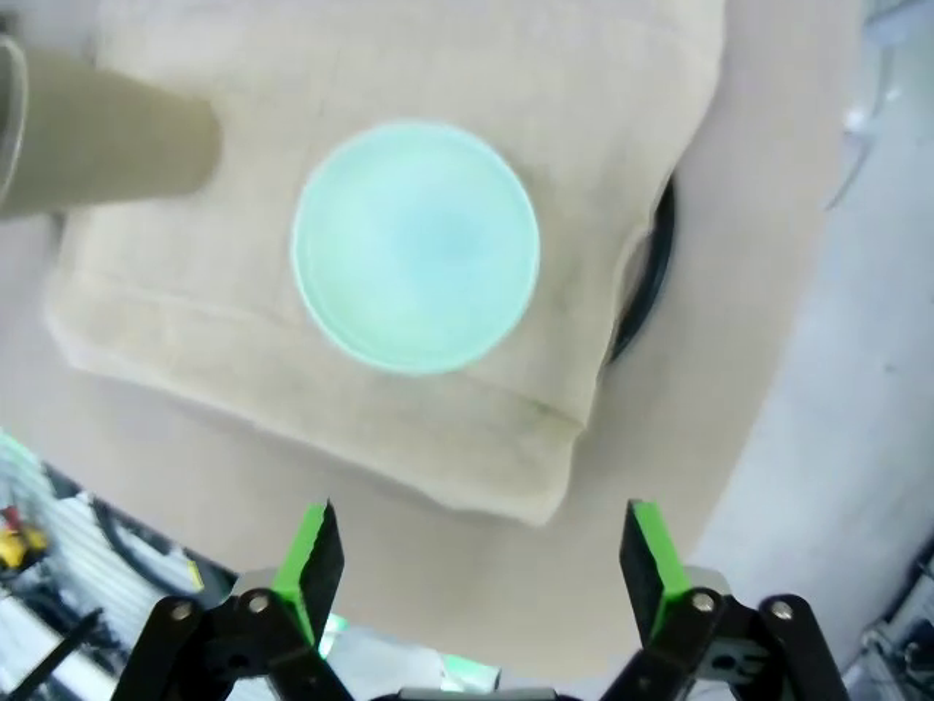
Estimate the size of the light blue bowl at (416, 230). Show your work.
Real size ≈ 11.3 cm
Edge pixels: (415, 123), (415, 373)
Size in pixels = 373 - 123 = 250 px
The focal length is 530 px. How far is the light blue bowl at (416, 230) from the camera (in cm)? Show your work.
Distance from the camera = focal length * real size / size in pixels = 530 * 11.3 / 250 = 24.0 cm
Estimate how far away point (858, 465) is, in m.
1.15
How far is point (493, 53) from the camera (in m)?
0.24
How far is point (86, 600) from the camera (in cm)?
66.0
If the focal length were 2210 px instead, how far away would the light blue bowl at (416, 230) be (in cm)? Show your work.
Distance from the camera = focal length * real size / size in pixels = 2210 * 11.3 / 250 = 99.9 cm
